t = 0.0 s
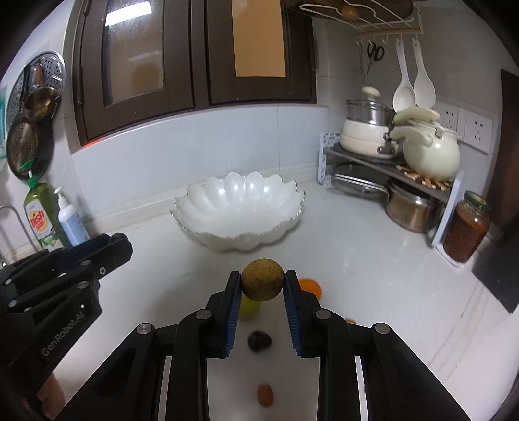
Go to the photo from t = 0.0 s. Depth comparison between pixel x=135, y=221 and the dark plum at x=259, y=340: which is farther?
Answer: pixel x=135, y=221
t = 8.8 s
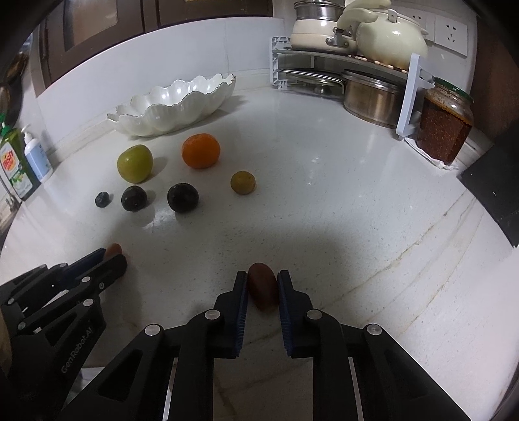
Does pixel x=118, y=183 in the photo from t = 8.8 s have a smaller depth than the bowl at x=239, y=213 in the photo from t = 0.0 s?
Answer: yes
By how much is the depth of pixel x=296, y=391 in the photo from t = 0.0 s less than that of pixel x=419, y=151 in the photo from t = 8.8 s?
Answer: 89mm
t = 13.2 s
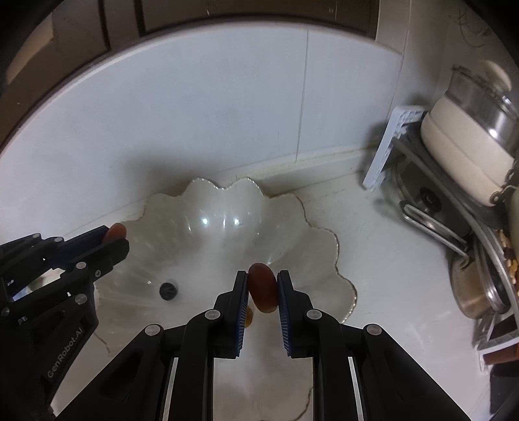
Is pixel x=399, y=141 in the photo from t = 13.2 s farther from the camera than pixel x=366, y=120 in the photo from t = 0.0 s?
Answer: no
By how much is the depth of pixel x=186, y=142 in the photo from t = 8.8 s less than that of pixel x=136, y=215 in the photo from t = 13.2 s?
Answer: 42mm
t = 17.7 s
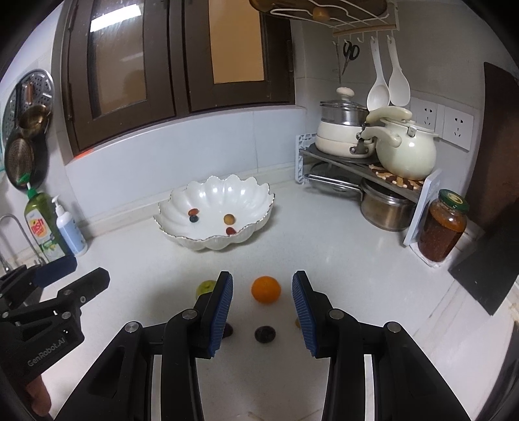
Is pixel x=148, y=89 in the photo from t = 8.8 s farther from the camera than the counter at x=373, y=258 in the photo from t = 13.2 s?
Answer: yes
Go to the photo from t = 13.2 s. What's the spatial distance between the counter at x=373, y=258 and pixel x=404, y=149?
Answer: approximately 162mm
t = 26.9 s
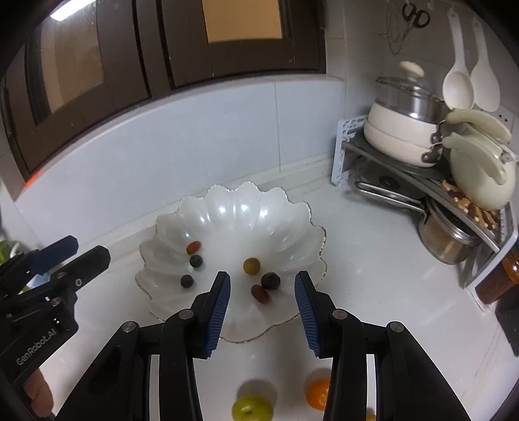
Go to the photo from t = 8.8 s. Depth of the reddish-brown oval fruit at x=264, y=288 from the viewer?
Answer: approximately 111mm
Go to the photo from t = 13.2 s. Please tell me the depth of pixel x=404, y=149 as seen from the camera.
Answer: approximately 206mm
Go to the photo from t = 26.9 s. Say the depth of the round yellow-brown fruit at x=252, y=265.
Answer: approximately 294mm
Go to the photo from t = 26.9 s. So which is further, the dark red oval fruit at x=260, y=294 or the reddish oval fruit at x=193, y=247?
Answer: the reddish oval fruit
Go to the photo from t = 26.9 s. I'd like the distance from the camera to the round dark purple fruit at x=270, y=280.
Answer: approximately 270mm
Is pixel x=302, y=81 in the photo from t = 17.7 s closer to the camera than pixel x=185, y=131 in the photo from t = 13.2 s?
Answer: no
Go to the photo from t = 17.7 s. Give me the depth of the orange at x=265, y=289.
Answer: approximately 288mm
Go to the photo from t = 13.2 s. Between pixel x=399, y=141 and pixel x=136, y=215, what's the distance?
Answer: approximately 384mm
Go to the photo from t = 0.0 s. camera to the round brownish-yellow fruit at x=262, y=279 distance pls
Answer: approximately 110mm
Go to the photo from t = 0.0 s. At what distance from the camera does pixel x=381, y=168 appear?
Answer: approximately 391mm
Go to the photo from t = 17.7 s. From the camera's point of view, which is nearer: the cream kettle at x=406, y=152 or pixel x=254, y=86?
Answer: the cream kettle at x=406, y=152
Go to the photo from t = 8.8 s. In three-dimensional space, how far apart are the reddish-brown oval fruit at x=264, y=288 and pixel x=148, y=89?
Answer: approximately 578mm
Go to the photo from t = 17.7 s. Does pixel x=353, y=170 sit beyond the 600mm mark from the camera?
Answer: no
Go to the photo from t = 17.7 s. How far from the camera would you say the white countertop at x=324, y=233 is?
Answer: approximately 436mm
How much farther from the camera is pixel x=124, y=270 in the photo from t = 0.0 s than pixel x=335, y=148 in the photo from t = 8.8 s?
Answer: 85mm
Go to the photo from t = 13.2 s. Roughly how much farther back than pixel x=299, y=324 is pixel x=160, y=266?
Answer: approximately 159mm
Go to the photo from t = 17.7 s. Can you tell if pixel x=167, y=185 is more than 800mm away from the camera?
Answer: no
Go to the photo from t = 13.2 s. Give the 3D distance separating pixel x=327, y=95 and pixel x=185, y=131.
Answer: approximately 184mm
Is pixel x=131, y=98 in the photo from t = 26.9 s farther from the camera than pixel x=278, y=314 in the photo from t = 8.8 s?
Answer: yes
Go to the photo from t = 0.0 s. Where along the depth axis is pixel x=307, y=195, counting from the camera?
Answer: approximately 552mm
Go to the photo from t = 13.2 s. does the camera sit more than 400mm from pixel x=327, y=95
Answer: no
